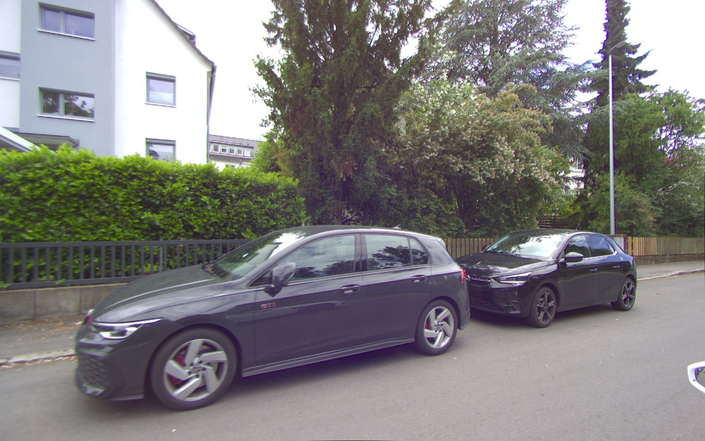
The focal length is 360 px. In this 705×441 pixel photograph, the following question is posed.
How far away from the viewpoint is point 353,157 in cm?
737

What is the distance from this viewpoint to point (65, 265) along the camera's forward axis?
5.23 metres

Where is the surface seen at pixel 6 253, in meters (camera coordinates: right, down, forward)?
(-4.82, 0.41, 4.99)

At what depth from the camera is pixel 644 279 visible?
405 inches

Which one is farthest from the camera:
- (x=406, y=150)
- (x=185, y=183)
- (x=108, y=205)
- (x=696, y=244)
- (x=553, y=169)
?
(x=696, y=244)

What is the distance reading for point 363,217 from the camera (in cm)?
845

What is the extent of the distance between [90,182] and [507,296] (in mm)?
6425

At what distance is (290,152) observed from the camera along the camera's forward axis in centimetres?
823

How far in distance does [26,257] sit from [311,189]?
4524 millimetres

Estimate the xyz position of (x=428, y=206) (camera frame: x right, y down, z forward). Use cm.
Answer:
(187, -40, 919)

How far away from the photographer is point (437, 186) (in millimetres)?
9893

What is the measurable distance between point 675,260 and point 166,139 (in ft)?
72.3

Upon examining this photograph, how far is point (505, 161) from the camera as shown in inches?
365

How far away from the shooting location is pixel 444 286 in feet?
14.4

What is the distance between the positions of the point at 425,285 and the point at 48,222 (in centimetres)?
541

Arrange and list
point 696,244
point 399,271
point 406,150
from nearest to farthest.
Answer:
point 399,271, point 406,150, point 696,244

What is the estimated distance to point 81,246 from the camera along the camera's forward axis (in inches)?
212

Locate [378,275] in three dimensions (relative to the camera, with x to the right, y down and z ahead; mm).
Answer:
(246, 540, 3916)

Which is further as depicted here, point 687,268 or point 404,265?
point 687,268

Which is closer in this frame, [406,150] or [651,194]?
[406,150]

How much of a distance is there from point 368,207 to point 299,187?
5.85ft

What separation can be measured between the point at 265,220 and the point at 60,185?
3.11m

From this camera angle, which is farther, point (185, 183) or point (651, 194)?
point (651, 194)
